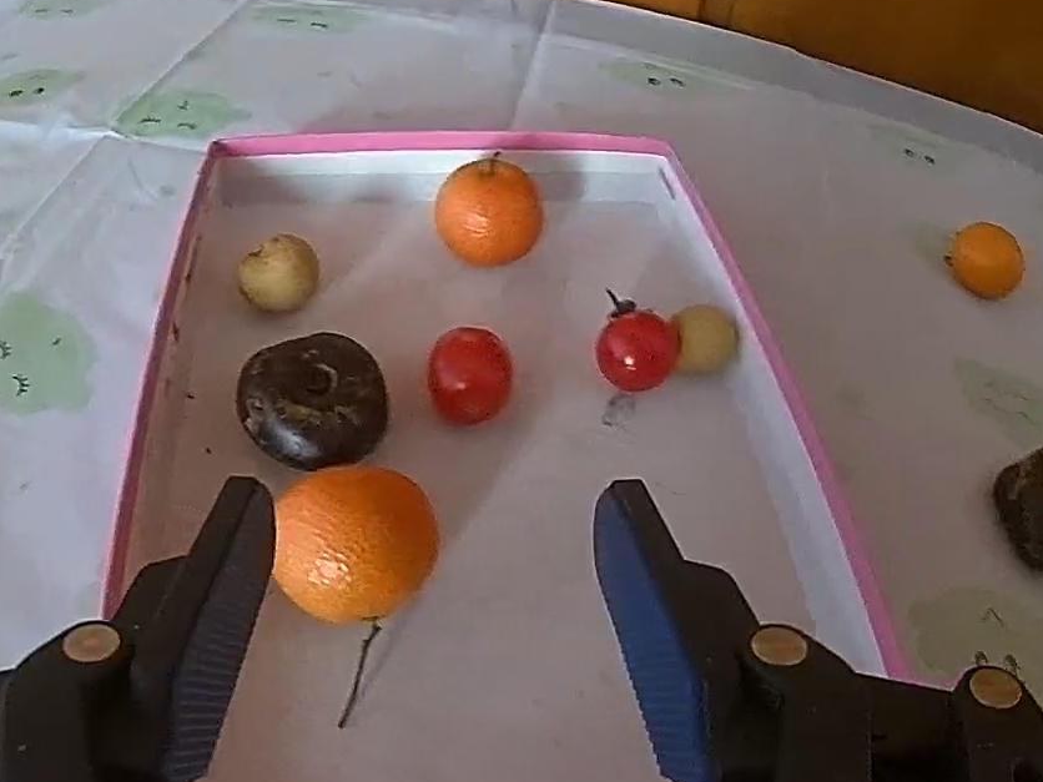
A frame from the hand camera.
Q: If y coordinates were measured upward from the bottom edge of the photo, which of the orange located at [357, 528] or the red tomato-like fruit located at [468, 359] would have the larger y?
A: the red tomato-like fruit
Q: Which way does the orange located at [357, 528] travel if it's shoved inward, toward the photo's middle, left or right?
A: right
